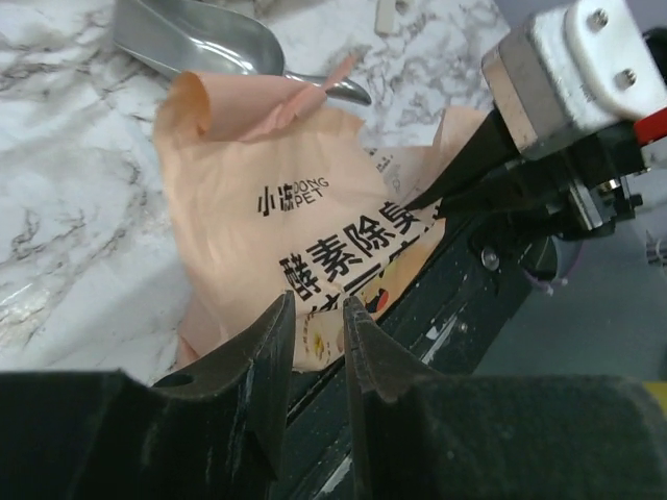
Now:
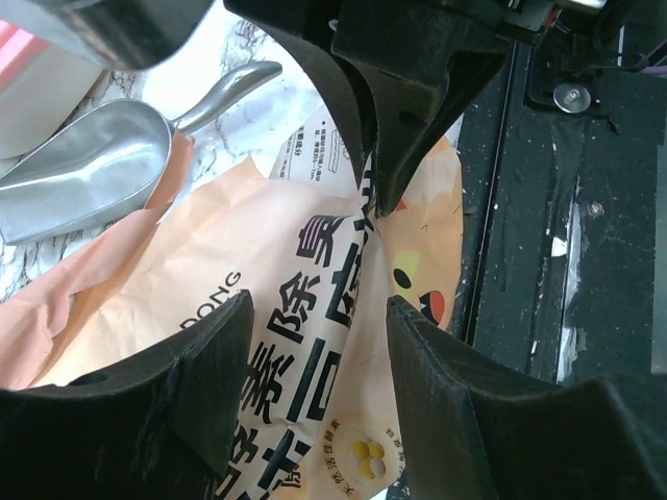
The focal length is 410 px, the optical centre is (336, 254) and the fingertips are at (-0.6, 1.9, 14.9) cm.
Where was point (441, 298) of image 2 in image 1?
[386, 297]
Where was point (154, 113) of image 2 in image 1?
[281, 57]
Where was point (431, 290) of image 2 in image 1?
[386, 289]
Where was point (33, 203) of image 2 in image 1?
[144, 25]
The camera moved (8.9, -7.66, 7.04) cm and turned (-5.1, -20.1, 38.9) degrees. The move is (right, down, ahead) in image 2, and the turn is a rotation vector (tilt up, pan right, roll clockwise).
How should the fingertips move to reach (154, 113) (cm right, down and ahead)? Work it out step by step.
Match in image 1: (281, 57)
Lens distortion: small
Corrected for the turn = (281, 57) rotated by (5.1, 20.1, -38.9) degrees = (291, 54)
Disparity in x = 291 − 154 = 137 px
Pixels from centre = 291 − 336 = -45 px
Depth = (focal length × move right − pixels from centre × move ahead) ÷ disparity = (410 × 8.9 − (-45) × 7.04) ÷ 137 = (3649 − (-316.8)) ÷ 137 = 3965.8 ÷ 137 = 28.9 cm
Right of the camera ≈ -13.0 cm
Down from the camera ≈ -10.2 cm
Offset = (right, down, depth) − fingertips = (-13.0, -10.2, 28.9) − (-0.6, 1.9, 14.9) = (-12.4, -12.1, 14.0) cm
Is that point where the fingertips would close? no
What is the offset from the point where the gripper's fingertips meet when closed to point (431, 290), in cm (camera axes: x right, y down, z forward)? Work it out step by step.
Match in image 1: (386, 289)
Lens distortion: small
Corrected for the turn = (386, 289) rotated by (5.1, 20.1, -38.9) degrees = (534, 162)
Disparity in y = 162 − 290 = -128 px
Pixels from centre = 162 − 254 = -92 px
Depth = (focal length × move down − pixels from centre × move ahead) ÷ disparity = (410 × (-7.66) − (-92) × 7.04) ÷ (-128) = (-3140.6 − (-647.68)) ÷ (-128) = -2492.92 ÷ (-128) = 19.5 cm
Right of the camera = (x − centre x) × depth ÷ focal length = (431 − 336) × 19.5 ÷ 410 = 4.5 cm
Down from the camera = (y − centre y) × depth ÷ focal length = (290 − 254) × 19.5 ÷ 410 = 1.7 cm
Offset = (right, down, depth) − fingertips = (4.5, 1.7, 19.5) − (-0.6, 1.9, 14.9) = (5.1, -0.2, 4.6) cm
Is that point where the fingertips would close? no
